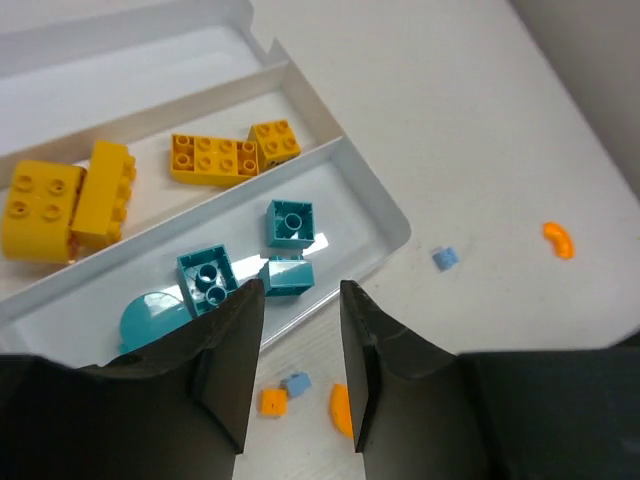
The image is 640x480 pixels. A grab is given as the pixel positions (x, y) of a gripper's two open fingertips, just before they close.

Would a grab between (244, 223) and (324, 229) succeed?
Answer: Yes

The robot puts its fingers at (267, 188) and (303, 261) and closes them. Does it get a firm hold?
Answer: No

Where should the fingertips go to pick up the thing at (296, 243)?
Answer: [[250, 227], [319, 232]]

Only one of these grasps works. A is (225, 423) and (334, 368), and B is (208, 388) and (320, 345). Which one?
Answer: A

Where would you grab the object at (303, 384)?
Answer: [[271, 368], [297, 422]]

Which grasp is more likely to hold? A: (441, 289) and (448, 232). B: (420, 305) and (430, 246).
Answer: A

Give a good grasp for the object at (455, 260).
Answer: [[435, 240], [454, 278]]

